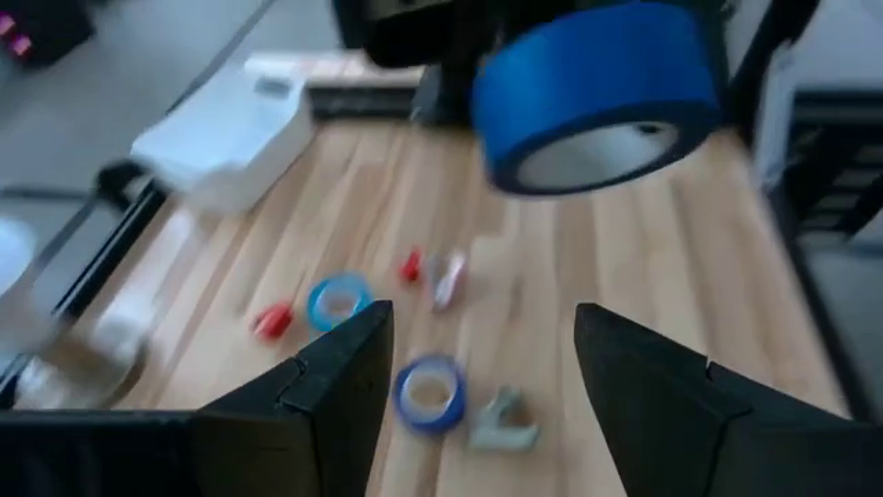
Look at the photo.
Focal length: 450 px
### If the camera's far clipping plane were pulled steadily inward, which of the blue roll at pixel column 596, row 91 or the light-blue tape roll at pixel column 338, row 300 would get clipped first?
The light-blue tape roll

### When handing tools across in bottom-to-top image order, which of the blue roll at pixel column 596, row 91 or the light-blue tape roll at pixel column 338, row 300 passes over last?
The blue roll

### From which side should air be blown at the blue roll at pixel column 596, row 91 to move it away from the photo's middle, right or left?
Left

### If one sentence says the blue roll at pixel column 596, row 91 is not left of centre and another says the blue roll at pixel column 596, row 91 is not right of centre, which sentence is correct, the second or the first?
The first

